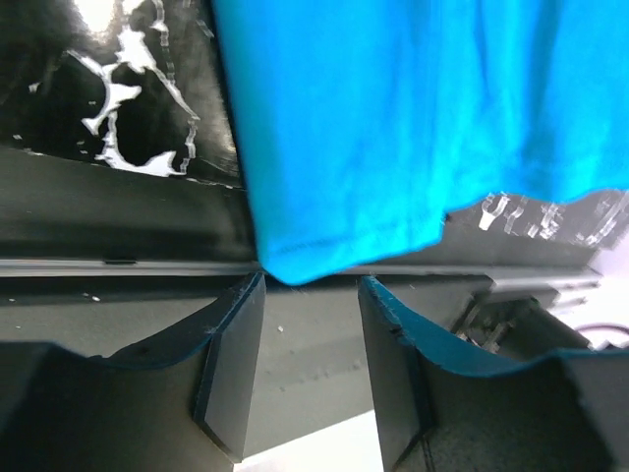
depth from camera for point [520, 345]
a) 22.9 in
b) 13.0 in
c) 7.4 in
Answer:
b
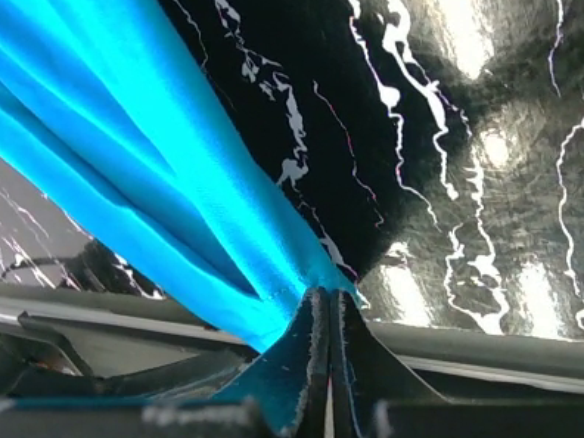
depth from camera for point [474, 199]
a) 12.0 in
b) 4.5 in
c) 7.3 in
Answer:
c
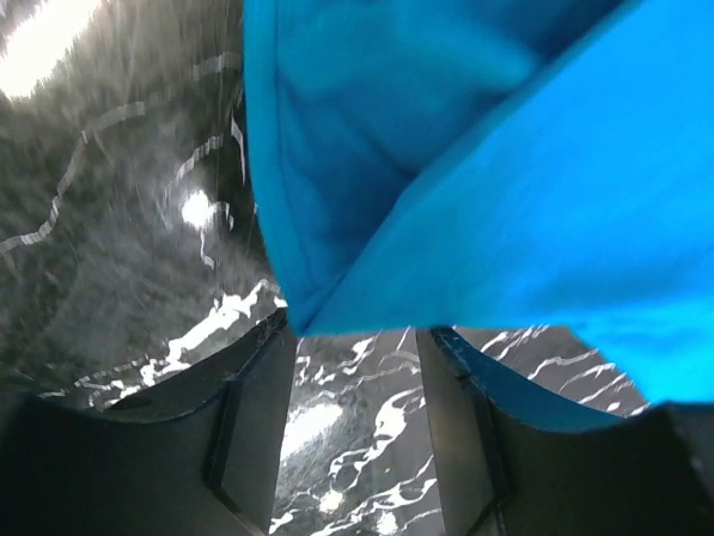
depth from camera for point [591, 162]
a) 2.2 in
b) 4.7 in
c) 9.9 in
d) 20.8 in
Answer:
b
